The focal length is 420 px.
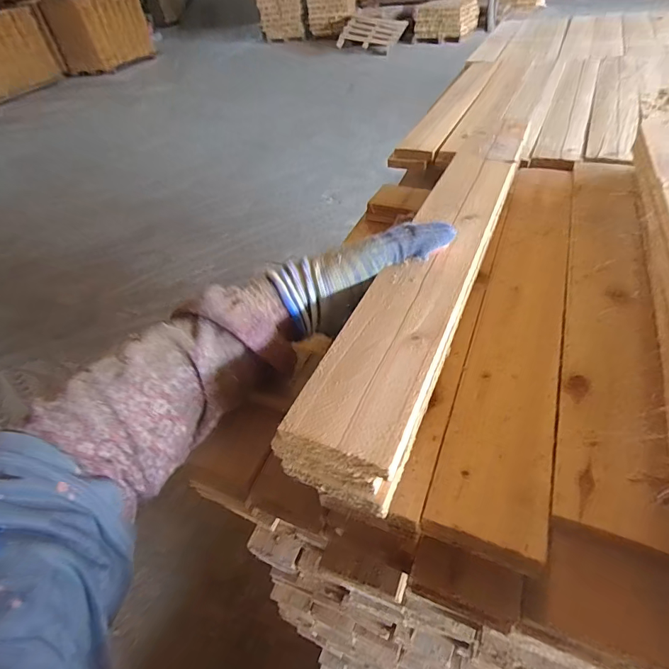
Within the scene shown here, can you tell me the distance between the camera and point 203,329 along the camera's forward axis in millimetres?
285

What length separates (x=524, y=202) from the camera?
478 mm

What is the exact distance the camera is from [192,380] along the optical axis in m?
0.28

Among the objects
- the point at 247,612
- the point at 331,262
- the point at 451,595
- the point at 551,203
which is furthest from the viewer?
the point at 247,612

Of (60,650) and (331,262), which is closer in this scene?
(60,650)

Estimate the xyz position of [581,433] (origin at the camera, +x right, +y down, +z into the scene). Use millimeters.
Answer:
(152, 61, 257)

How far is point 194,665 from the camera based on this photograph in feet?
5.59

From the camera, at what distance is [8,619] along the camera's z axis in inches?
7.17

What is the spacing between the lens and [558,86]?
77.3cm

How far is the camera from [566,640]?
238 millimetres

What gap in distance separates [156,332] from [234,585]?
6.356ft

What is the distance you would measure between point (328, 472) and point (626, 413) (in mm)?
194

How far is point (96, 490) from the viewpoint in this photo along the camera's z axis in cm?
24.8

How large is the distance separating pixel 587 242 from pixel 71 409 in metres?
0.45

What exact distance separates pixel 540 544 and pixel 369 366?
4.98 inches

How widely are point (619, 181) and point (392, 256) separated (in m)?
0.37

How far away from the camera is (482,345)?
1.050ft

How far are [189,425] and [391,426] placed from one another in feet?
0.49

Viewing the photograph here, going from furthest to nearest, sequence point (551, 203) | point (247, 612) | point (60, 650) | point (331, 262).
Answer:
point (247, 612) → point (551, 203) → point (331, 262) → point (60, 650)

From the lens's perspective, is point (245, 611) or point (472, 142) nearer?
point (472, 142)

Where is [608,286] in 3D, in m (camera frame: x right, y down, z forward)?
(0.230, -0.040, 0.352)

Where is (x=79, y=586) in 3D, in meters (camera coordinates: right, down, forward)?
(-0.131, 0.129, 0.214)

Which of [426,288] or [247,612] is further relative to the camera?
[247,612]
